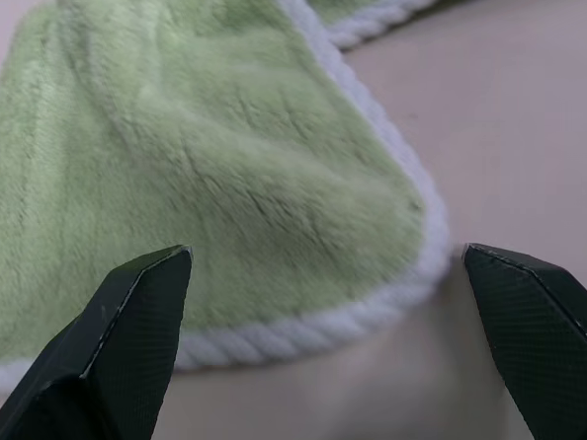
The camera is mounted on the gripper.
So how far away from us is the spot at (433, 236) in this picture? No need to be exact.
around 100 millimeters
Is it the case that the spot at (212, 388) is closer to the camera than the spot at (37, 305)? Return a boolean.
true
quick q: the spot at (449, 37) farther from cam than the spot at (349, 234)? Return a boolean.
true
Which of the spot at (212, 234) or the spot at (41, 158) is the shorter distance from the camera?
the spot at (212, 234)
